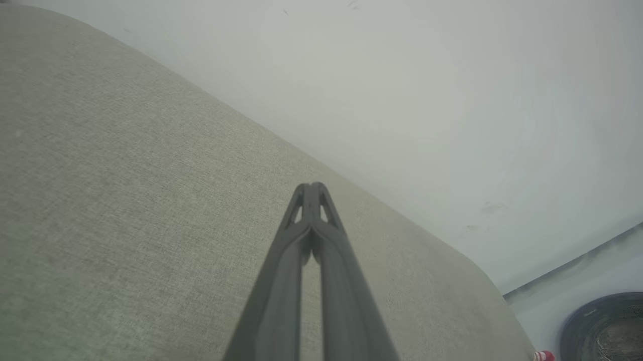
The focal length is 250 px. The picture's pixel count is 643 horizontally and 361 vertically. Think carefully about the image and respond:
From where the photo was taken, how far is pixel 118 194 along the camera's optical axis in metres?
0.188

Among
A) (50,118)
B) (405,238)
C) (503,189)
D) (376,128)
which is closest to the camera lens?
(50,118)

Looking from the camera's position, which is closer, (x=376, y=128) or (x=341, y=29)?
(x=341, y=29)

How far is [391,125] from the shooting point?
0.635 meters

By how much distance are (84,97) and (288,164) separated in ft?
0.785

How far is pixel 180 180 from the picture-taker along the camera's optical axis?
0.759 feet

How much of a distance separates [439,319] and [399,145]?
0.439 meters

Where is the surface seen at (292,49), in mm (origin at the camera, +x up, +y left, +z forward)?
(274, 64, 546)

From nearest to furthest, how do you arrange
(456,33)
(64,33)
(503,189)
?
1. (64,33)
2. (456,33)
3. (503,189)

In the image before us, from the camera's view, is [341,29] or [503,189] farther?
[503,189]

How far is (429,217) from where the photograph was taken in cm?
80.3

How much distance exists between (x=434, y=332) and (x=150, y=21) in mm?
770

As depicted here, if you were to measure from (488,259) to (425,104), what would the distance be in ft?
2.265

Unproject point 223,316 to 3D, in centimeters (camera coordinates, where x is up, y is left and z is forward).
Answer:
(-10.4, 7.0, 17.5)

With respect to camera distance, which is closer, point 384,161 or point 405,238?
point 405,238

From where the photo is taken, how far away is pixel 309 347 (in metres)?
0.196

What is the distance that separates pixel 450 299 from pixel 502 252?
69.7 centimetres

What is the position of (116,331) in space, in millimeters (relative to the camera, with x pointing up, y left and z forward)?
(-93, 118, 136)

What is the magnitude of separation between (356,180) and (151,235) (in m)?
0.593

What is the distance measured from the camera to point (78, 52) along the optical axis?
0.274m

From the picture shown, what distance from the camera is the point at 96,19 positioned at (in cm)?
51.9

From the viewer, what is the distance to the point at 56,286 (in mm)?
132

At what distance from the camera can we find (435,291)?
0.368 m
